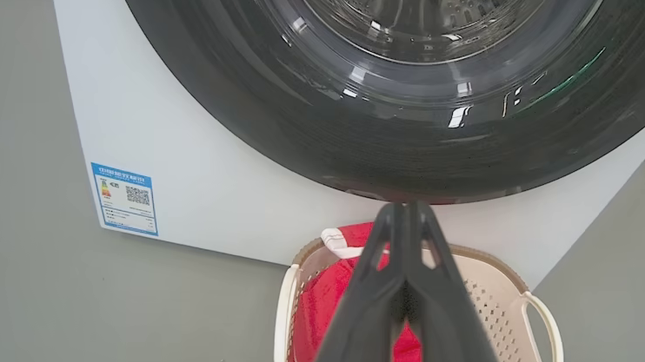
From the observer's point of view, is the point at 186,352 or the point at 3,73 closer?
the point at 186,352

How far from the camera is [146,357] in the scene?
50.3 centimetres

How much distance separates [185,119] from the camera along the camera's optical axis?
0.44 metres

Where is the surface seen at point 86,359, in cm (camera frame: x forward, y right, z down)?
(48.9, -24.5, 18.8)

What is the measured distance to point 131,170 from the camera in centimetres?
49.8

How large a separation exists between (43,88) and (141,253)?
373 mm

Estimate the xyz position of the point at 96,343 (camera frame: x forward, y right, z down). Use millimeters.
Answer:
(503, -242, 176)

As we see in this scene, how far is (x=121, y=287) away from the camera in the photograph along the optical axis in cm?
55.3

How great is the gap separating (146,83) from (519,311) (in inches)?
19.85

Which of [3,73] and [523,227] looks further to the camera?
[3,73]

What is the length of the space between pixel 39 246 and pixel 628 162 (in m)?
0.69

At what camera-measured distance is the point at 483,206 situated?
0.49 metres

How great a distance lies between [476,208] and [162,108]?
35.9cm

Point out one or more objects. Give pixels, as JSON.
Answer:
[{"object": "basket", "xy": [535, 327]}]

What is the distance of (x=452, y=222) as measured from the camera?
0.52m

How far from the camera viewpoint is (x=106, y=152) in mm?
485

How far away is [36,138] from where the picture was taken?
2.246 feet
